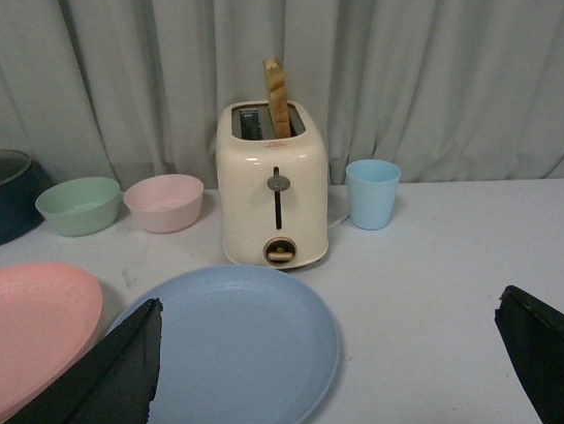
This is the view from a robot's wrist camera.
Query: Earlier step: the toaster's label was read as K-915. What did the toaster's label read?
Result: K-915
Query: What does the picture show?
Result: A cream toaster with bread sticking out stands on a white table among pink and blue plates, small bowls and a blue cup, with a pale curtain behind and dark gripper fingers at the sides.
Query: From where this photo was taken, how far away is the blue plate at (226, 355) (millimeters)?
Result: 404 mm
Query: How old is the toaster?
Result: Can't tell from the photo.
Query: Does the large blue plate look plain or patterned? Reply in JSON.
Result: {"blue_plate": "plain"}
Query: Tell me the distance from the viewpoint to the spot at pixel (205, 272). Give it in millimeters.
Result: 485 mm
